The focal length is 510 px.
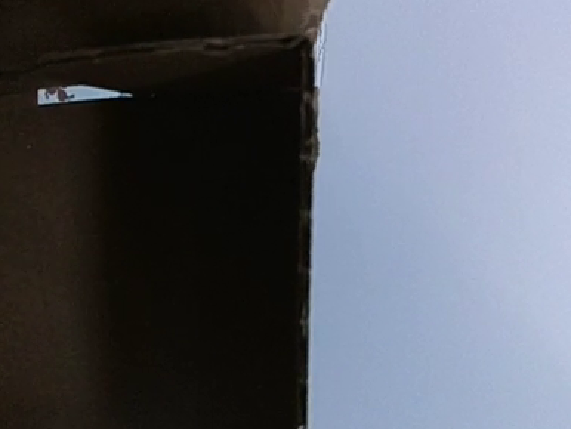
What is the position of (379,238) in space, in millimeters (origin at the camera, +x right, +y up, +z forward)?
(107, -27, 569)

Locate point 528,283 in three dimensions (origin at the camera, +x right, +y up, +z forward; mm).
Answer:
(279, -76, 529)

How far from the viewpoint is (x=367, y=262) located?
572 millimetres

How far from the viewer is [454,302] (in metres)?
0.550

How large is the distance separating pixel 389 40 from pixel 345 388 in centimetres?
41.7

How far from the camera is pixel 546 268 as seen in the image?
1.718ft

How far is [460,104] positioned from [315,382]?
371 mm

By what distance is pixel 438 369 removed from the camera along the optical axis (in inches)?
21.81

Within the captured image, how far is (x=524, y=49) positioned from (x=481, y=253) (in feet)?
0.808

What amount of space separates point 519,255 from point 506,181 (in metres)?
0.086

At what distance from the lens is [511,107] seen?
0.531 meters

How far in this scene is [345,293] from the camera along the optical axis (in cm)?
57.8

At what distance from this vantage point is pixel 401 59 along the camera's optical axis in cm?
56.0

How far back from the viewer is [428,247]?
1.824 ft

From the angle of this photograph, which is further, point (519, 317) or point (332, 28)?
point (332, 28)

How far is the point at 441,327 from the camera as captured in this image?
0.553m

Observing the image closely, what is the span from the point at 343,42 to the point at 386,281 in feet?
0.940

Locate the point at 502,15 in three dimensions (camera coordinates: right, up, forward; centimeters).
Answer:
(25.4, 23.9, 53.0)

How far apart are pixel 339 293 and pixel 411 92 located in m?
0.248

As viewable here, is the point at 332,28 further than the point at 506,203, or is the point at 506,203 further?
the point at 332,28
